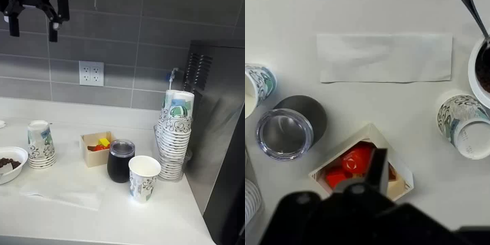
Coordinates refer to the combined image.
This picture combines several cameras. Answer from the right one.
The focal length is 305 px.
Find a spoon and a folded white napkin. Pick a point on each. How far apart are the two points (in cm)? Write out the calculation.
Spoon: pixel (471, 9), depth ≈ 49.6 cm
Folded white napkin: pixel (385, 59), depth ≈ 53.7 cm
Offset in the image plane ≈ 16.0 cm
Depth offset = 53.7 - 49.6 = 4.1 cm
Total distance = sqrt(offset in the image plane^2 + depth offset^2) = sqrt(16.0^2 + 4.1^2) = 16.5 cm
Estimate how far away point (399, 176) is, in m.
0.542
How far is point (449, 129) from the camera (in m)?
0.464
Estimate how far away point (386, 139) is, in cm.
58.2
